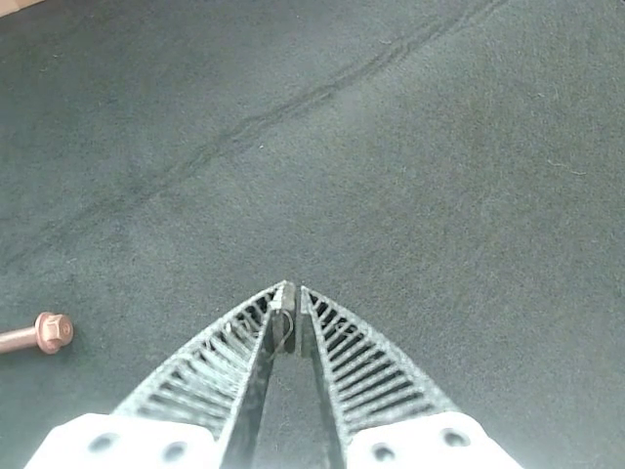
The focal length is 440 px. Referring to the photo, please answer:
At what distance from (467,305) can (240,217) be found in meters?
0.142

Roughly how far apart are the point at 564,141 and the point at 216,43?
259 mm

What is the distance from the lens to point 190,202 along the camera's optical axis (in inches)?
10.70

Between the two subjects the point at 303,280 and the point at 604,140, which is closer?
the point at 303,280

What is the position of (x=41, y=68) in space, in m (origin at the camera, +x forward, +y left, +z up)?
(0.305, 0.184, 0.109)

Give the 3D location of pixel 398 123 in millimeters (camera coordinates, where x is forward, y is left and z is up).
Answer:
(308, -62, 72)

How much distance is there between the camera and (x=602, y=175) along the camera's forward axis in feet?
0.974

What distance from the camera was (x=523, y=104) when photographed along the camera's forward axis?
1.052 feet

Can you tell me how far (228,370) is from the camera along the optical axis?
96 mm

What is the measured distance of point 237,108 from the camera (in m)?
0.306

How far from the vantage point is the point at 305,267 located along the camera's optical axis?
25.9cm

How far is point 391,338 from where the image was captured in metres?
0.244

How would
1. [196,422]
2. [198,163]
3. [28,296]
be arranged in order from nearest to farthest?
[196,422] < [28,296] < [198,163]

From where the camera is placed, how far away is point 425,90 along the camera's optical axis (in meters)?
0.322

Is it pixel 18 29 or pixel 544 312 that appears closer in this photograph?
pixel 544 312

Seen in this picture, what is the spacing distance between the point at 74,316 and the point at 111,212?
0.207 feet

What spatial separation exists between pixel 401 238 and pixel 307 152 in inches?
3.31

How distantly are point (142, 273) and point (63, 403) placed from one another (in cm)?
7.3

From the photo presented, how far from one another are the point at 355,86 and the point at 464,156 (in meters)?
0.092

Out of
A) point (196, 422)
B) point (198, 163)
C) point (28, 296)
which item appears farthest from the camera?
point (198, 163)

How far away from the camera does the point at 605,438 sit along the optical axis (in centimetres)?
22.6

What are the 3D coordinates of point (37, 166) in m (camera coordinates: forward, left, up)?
(0.271, 0.165, 0.037)

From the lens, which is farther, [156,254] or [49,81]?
[49,81]
